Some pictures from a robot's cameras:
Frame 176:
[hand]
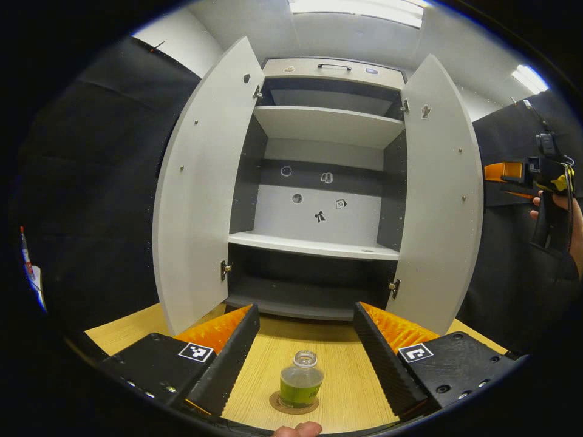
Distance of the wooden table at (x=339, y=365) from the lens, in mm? 336mm.
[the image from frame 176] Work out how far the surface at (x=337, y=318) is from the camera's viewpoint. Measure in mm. 425mm.
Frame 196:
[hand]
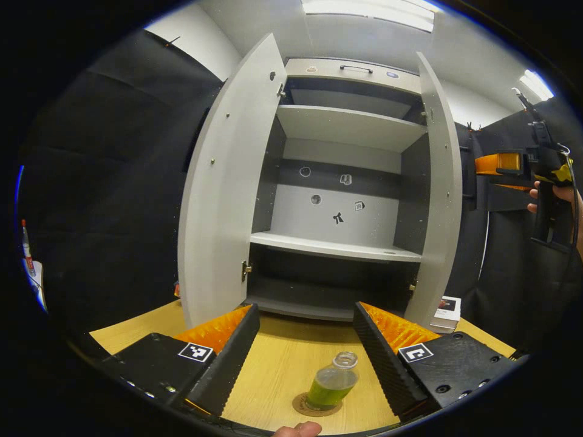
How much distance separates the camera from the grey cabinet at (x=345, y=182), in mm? 688mm.
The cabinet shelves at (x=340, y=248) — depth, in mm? 453mm.
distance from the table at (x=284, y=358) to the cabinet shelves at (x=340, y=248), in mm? 345mm.
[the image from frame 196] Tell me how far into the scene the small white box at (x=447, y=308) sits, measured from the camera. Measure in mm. 374mm.
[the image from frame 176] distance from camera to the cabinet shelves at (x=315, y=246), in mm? 490mm.
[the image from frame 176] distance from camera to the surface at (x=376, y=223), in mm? 688mm.
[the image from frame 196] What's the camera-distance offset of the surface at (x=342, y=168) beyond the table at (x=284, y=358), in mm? 337mm.
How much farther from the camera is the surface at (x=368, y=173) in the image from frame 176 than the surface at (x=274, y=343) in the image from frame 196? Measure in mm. 265mm.
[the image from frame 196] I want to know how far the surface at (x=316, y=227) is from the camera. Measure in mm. 714mm.
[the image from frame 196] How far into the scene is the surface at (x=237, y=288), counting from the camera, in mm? 400mm.
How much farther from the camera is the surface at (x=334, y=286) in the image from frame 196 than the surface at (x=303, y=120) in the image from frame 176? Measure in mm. 92mm.
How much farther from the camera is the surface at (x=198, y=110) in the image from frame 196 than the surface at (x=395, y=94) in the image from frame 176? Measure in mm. 405mm.
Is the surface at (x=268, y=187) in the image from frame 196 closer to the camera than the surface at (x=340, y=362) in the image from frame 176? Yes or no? No.
